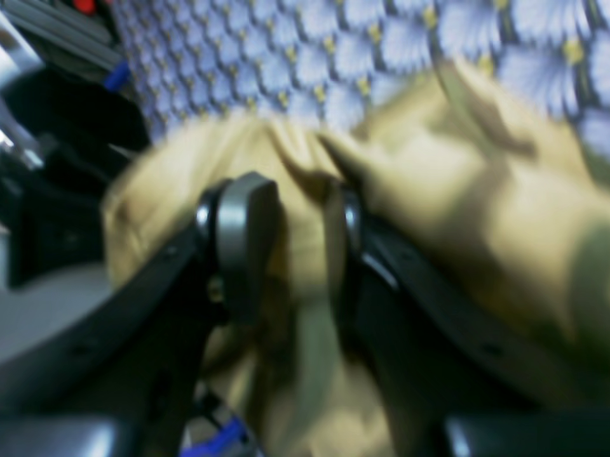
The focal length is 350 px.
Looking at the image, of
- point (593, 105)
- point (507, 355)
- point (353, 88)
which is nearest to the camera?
point (507, 355)

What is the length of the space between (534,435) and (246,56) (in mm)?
253

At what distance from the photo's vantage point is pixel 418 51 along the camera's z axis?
163mm

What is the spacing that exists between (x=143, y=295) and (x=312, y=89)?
16.4 cm

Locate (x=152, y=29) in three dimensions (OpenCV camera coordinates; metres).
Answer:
(-0.150, -0.195, 0.334)

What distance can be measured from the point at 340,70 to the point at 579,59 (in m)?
0.103

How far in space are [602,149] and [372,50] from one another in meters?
0.109

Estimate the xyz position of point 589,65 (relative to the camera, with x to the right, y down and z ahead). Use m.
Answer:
(0.098, -0.056, 0.123)

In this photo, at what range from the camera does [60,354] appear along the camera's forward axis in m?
0.054

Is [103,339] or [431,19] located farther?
[431,19]

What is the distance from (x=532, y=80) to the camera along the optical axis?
13.3 centimetres

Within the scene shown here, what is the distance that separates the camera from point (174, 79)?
0.298m

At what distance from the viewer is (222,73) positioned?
0.836 feet

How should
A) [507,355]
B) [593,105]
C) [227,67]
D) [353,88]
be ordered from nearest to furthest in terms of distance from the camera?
[507,355] < [593,105] < [353,88] < [227,67]

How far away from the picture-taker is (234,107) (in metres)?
0.243

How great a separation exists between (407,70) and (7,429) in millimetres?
179

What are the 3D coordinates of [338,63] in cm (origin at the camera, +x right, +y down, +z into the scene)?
(1.8, -8.9, 19.0)

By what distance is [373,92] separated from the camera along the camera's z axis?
6.88 inches

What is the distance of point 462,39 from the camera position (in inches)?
5.96

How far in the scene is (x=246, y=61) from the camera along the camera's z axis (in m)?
0.238

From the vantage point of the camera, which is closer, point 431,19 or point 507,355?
point 507,355

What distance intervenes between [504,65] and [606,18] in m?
0.032
